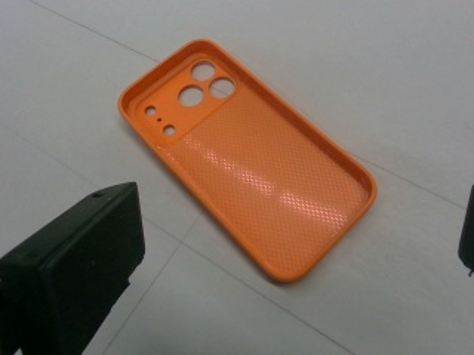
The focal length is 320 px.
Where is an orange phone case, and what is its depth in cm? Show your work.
Position in the image: (285, 188)
Edge pixels: (199, 198), (290, 107)
Apparent size = √((290 - 199)² + (198 - 107)²) = 129 px
Real size ≈ 7.6 cm
Distance = focal length · real size / apparent size = 320 · 7.6 / 129 = 18.9 cm
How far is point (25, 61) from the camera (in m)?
0.234
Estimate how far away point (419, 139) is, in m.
0.188
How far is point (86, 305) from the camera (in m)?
0.067
